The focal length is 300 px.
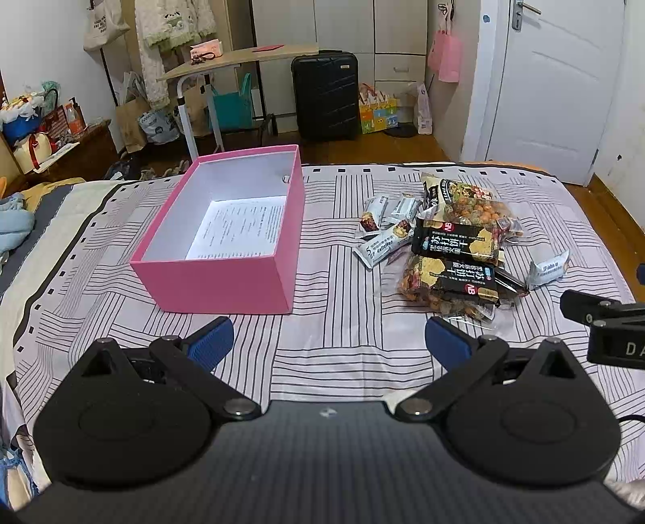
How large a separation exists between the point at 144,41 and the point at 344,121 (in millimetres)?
1211

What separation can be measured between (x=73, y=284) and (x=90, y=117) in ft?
4.803

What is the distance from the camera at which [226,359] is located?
347 millimetres

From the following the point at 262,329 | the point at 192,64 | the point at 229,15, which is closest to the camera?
the point at 262,329

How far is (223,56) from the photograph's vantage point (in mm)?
987

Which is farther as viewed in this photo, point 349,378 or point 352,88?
point 352,88

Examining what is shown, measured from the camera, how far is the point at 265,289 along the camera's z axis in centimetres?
35.7

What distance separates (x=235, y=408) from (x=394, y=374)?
302 mm

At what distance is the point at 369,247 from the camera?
1.471 feet

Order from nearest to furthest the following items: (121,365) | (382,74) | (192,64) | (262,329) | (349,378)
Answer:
(121,365) < (349,378) < (262,329) < (192,64) < (382,74)

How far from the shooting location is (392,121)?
1.807 m

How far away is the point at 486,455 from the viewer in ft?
0.128

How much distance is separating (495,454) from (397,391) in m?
0.298

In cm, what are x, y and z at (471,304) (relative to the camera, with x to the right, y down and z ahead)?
(18.6, 7.2, 34.9)

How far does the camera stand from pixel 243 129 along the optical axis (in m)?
1.556

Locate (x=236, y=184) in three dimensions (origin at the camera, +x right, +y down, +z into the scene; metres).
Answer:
(-0.180, -0.129, 0.582)

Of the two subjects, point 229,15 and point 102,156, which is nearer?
point 102,156

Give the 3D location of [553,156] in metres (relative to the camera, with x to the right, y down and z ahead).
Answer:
(1.302, -0.527, 1.293)

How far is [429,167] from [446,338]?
61.9 cm

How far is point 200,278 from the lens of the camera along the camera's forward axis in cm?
34.4

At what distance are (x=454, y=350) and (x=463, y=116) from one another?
5.054ft

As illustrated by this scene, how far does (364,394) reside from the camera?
0.306 metres

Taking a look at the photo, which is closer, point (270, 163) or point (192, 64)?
point (270, 163)
